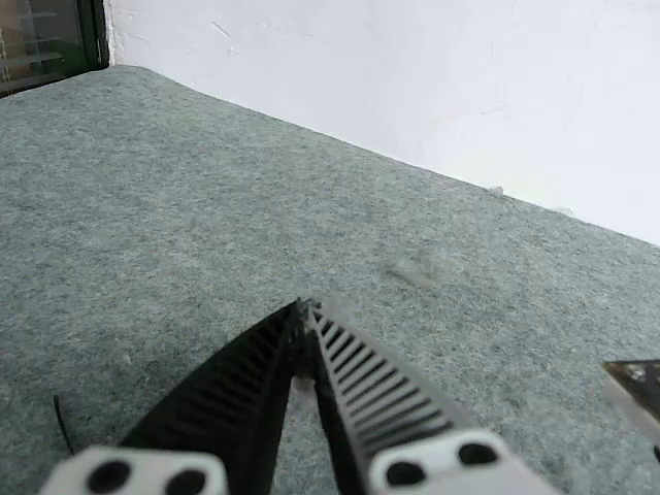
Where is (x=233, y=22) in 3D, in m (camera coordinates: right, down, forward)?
(-0.094, -0.220, 0.455)

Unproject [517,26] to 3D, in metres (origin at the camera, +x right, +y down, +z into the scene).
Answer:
(0.147, -0.174, 0.367)

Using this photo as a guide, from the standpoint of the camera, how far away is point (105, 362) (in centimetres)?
23.2

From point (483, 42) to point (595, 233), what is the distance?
0.192m

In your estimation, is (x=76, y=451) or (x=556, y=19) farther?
(x=556, y=19)

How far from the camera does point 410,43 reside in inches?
15.88

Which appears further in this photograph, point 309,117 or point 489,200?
point 309,117

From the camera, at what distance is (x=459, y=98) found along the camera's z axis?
1.352 feet

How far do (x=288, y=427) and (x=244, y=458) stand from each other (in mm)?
149

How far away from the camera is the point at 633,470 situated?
231 millimetres

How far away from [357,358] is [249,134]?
1.253ft

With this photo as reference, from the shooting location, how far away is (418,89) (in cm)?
42.1

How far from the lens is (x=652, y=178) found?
386mm

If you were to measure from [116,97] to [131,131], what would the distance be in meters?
0.074

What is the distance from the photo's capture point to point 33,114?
1.350ft

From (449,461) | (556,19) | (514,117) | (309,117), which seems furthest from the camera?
(309,117)

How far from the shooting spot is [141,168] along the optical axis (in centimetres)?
37.4

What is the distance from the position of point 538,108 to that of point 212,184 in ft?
0.911

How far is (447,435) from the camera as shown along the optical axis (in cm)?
8.1

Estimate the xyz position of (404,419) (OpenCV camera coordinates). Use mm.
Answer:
(14, 32, 87)

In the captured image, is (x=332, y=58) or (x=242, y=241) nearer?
(x=242, y=241)

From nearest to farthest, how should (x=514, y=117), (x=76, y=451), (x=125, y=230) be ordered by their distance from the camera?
(x=76, y=451), (x=125, y=230), (x=514, y=117)

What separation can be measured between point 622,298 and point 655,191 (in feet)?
0.372
